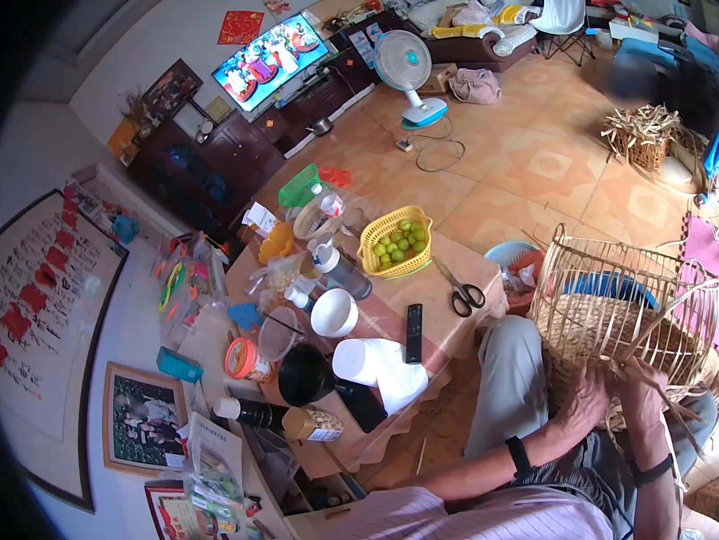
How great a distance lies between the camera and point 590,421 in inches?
10.16

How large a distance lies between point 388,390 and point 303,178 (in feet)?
3.451

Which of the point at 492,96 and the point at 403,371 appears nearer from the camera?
the point at 403,371

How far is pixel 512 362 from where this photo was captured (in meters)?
0.420

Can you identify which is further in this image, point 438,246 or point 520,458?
point 438,246

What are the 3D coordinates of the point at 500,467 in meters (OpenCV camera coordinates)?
(0.192, 0.285, 0.281)

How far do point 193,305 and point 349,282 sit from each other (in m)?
0.908

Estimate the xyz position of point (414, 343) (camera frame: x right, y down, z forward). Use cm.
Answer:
(12.1, 16.5, 59.8)

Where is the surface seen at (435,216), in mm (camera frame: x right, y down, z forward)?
(373, -268, 1317)

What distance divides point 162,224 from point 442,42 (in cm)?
283.8

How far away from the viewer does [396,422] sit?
634 mm

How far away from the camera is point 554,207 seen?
99.4 centimetres

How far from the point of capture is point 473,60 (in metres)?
1.602

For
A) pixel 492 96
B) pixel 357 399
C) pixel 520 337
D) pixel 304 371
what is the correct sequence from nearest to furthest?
pixel 520 337 < pixel 357 399 < pixel 304 371 < pixel 492 96

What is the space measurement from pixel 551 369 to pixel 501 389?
116mm

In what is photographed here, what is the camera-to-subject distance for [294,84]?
2.734 m

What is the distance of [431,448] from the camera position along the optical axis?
0.801 meters

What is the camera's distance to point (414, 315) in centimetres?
64.1

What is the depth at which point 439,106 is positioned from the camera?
1239 millimetres

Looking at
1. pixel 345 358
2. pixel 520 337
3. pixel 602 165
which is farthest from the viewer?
pixel 602 165

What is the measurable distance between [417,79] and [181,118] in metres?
2.458

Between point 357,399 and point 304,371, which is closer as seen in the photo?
point 357,399

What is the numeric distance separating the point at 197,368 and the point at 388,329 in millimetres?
729
